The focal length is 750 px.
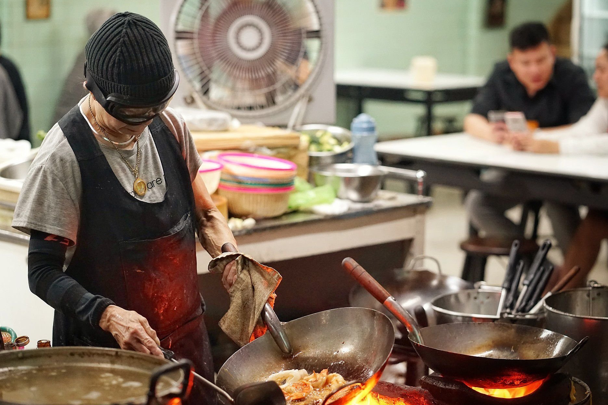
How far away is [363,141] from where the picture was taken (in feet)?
10.9

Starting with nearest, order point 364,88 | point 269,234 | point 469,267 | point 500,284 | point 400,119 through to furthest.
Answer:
1. point 269,234
2. point 469,267
3. point 500,284
4. point 364,88
5. point 400,119

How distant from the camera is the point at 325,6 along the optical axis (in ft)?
10.5

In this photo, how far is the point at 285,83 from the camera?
324 cm

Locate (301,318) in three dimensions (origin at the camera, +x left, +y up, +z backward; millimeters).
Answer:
(5, -272, -1759)

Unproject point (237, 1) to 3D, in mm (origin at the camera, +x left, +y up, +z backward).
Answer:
(270, 811, -3044)

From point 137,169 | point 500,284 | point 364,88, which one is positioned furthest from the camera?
point 364,88

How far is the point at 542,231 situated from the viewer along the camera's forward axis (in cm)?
647

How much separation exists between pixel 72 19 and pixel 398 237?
4190 mm

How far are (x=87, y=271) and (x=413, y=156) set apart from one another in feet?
9.61

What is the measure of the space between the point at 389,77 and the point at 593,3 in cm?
210

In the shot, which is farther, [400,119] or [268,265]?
[400,119]

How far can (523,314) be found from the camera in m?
2.14

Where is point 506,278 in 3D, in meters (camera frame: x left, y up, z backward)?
(-0.63, -0.24, -2.34)

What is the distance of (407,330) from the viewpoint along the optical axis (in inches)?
79.1

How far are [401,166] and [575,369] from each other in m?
2.66

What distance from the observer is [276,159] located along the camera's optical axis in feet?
9.38

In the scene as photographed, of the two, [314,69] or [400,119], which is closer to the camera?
[314,69]

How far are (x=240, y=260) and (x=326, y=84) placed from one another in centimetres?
176

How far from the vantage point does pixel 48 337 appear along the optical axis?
236 centimetres

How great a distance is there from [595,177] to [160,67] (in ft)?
9.11

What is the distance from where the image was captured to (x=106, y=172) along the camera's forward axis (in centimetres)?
161

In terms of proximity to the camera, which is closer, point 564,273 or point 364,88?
point 564,273
